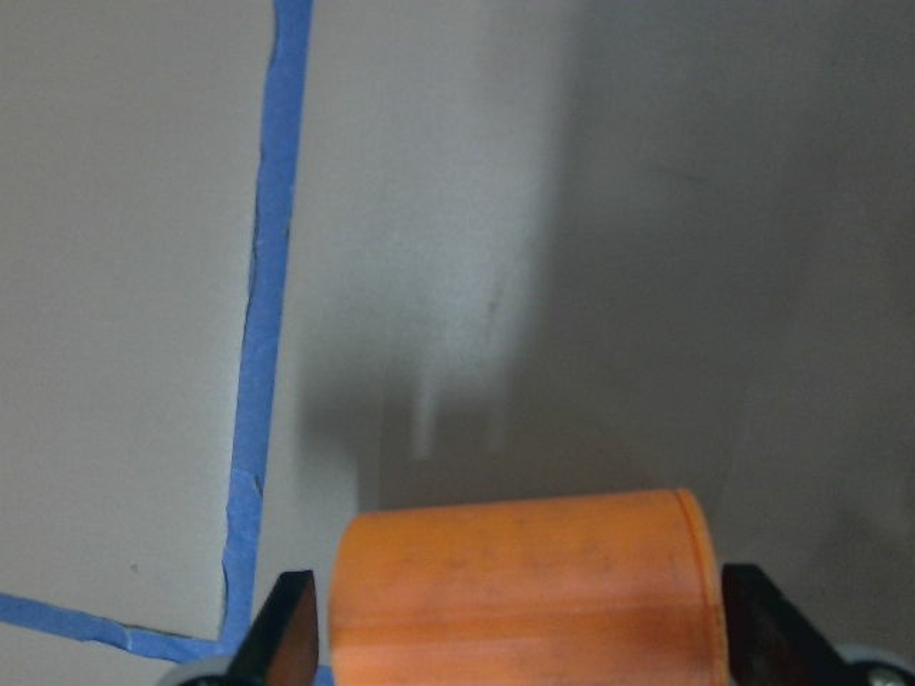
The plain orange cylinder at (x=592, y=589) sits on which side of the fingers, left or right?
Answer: From the hand's current position, the plain orange cylinder at (x=592, y=589) is to the right.
